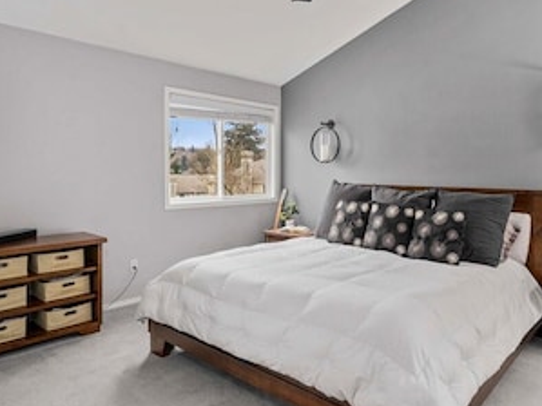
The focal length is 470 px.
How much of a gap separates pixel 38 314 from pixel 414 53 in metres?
3.72

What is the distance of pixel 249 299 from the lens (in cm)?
264

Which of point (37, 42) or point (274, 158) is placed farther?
point (274, 158)

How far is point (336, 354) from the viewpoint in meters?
2.17

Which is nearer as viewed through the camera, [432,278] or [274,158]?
[432,278]

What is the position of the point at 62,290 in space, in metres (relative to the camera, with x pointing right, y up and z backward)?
(-1.41, -0.59, -3.62)

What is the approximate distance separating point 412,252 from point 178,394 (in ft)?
5.53

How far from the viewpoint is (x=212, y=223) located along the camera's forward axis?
201 inches

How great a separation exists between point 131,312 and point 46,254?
3.32 ft

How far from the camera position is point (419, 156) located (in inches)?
167

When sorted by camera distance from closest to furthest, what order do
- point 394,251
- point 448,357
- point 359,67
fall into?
1. point 448,357
2. point 394,251
3. point 359,67

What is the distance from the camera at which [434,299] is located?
227cm

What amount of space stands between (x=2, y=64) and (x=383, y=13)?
10.5 feet

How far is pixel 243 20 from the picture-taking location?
4.03 meters

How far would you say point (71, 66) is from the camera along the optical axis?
4.00 meters

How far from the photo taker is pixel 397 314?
2084 millimetres

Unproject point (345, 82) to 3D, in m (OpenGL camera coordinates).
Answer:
(0.82, 1.29, -4.87)

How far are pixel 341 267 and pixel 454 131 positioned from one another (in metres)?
1.89

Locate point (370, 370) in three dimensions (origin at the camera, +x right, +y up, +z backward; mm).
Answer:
(441, -705, -2025)

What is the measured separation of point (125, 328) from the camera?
389 centimetres

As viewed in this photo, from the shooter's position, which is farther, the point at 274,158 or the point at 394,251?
the point at 274,158

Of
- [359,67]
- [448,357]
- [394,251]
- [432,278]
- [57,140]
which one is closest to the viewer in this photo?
[448,357]

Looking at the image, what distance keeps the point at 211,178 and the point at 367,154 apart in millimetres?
1691
